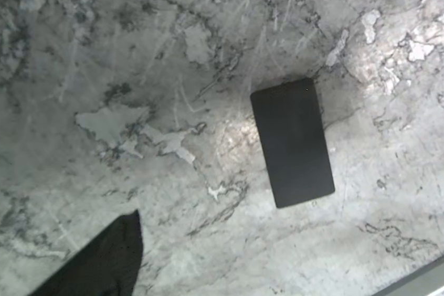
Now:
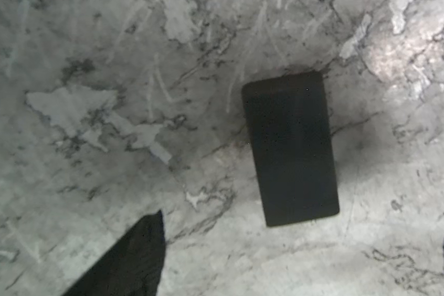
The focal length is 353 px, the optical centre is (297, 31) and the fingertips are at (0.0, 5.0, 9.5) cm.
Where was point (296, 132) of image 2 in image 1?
[295, 129]
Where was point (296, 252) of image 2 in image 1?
[301, 231]
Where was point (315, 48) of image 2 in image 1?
[306, 59]
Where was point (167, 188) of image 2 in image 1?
[192, 185]
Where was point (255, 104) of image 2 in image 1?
[261, 108]
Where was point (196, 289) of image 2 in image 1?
[219, 272]
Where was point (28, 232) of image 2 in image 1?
[77, 233]
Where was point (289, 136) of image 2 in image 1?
[290, 133]
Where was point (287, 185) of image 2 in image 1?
[291, 174]
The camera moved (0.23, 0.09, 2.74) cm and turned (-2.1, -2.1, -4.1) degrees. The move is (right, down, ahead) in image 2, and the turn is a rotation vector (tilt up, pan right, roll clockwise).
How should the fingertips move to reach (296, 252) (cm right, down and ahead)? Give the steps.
In image 1: (301, 231)
Lens distortion: small
Without the rotation = (301, 231) rotated by (2.1, 2.1, 4.1) degrees = (300, 215)
Shift in y = 215 - 252 = -37 px
Pixels from centre = 215 - 31 = 184 px
Depth = (focal length * move down - pixels from centre * move ahead) / shift = (353 * 0.09 - 184 * 2.74) / (-37) = (31.77 - 504.16) / (-37) = -472.39 / (-37) = 12.8 cm
Right of the camera ~ -0.1 cm
Down from the camera ~ 7.5 cm
From the fingertips = (right, down, depth) - fingertips = (-0.1, 7.5, 12.8) - (0.0, 5.0, 9.5) = (-0.1, 2.5, 3.3) cm
Is that point where the fingertips would close? no
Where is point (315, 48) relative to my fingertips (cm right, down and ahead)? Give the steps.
In image 1: (306, 59)
Lens distortion: small
Without the rotation = (306, 59) rotated by (2.1, 2.1, 4.1) degrees = (317, 47)
Shift in x = 317 - 315 = 2 px, too small to triangulate
Estimated depth ~ 10.6 cm
Right of the camera = (x - centre x) * depth / focal length = (315 - 297) * 10.6 / 353 = 0.5 cm
Down from the camera = (y - centre y) * depth / focal length = (48 - 31) * 10.6 / 353 = 0.5 cm
From the fingertips = (right, down, depth) - fingertips = (0.5, 0.5, 10.6) - (0.0, 5.0, 9.5) = (0.5, -4.5, 1.1) cm
Is that point where the fingertips would close? no
